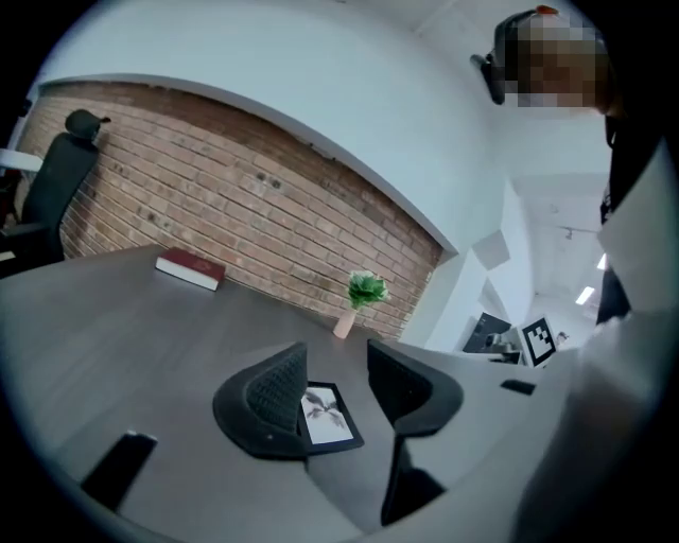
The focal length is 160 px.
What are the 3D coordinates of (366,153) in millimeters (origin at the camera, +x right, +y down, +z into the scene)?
(118, -466, 559)

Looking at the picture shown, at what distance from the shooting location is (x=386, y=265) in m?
0.857

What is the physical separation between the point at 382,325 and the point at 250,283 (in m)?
0.766

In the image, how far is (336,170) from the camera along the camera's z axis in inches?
26.19

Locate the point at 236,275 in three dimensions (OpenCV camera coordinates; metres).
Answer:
(-0.424, 0.027, 0.610)

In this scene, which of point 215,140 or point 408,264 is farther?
point 408,264

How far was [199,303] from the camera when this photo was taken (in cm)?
35.6

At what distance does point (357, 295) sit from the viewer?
54.6cm

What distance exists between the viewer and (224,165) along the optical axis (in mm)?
510

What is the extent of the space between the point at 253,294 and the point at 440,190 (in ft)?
3.430

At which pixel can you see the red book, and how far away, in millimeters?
(191, 267), 415 millimeters

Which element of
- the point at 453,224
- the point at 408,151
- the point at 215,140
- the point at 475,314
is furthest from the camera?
the point at 475,314

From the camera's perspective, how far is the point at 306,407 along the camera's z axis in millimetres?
233

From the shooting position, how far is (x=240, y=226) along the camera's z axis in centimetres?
58.3

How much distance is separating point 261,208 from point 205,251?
11.68 inches

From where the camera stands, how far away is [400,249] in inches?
34.16

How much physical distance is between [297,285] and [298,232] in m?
0.236

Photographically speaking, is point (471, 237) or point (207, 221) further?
point (471, 237)
